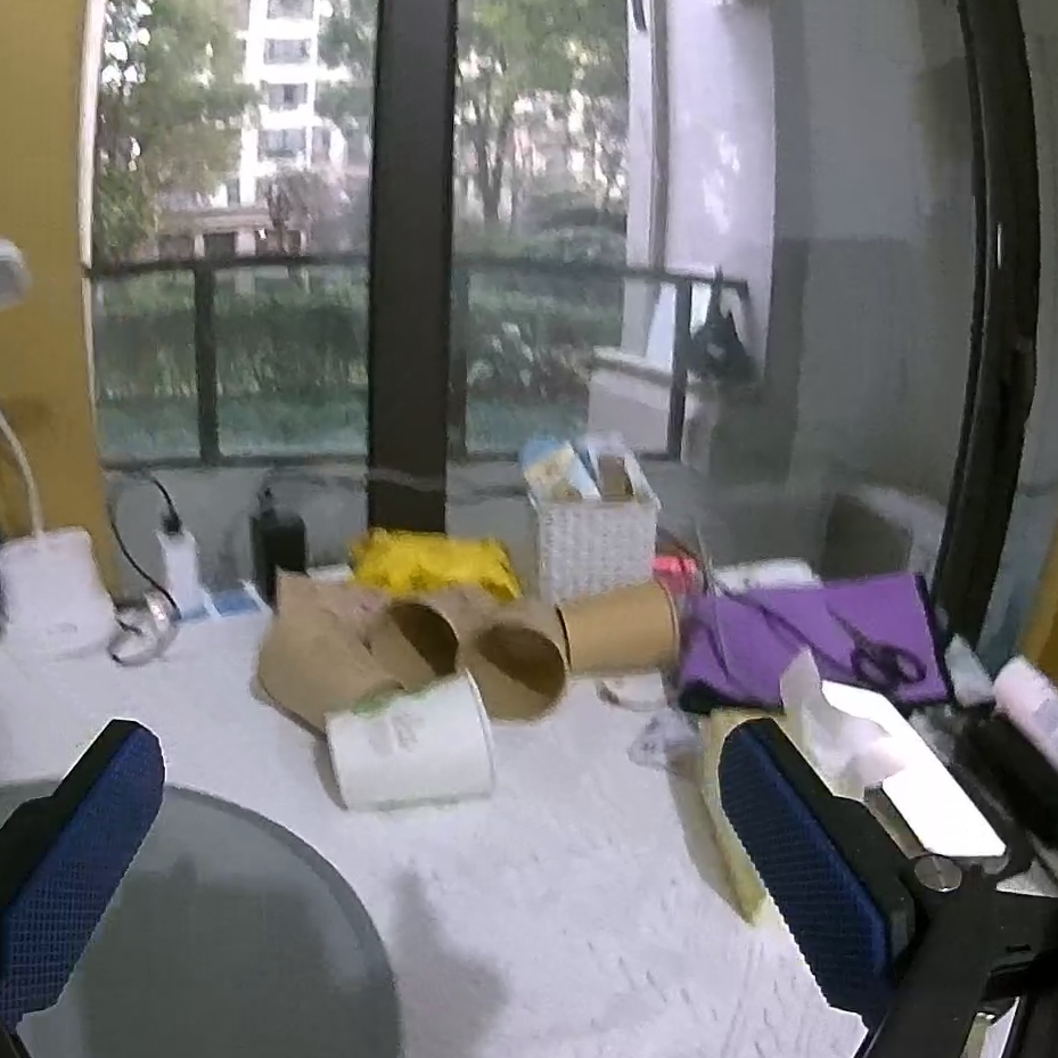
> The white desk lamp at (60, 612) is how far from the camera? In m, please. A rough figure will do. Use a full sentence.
The white desk lamp at (60, 612) is at a depth of 0.53 m.
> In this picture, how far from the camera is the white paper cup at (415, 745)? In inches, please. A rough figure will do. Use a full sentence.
The distance between the lens and the white paper cup at (415, 745) is 14 in.
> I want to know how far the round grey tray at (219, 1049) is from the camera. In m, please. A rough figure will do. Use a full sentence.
The distance between the lens and the round grey tray at (219, 1049) is 0.21 m.
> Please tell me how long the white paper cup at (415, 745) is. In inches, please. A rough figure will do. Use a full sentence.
In real life, the white paper cup at (415, 745) is about 3 in long.
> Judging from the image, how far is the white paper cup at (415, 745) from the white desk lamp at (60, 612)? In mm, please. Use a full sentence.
Between the white paper cup at (415, 745) and the white desk lamp at (60, 612), the distance is 358 mm.
